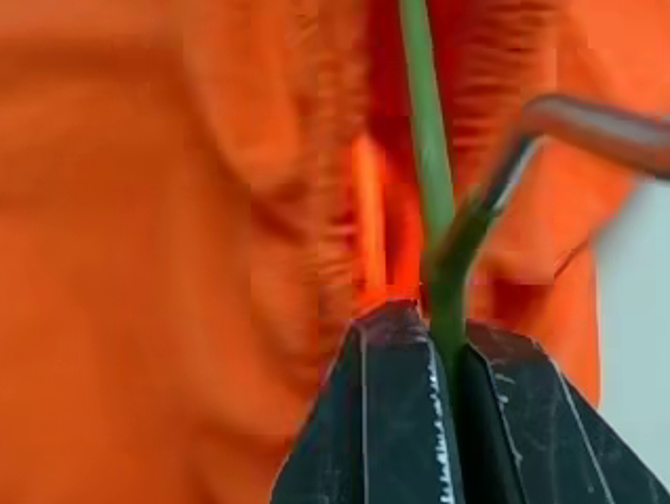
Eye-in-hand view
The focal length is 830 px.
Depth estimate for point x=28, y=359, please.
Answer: 21.3 centimetres.
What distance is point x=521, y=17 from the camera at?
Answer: 12.1 centimetres.
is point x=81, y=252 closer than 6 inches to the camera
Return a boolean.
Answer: False
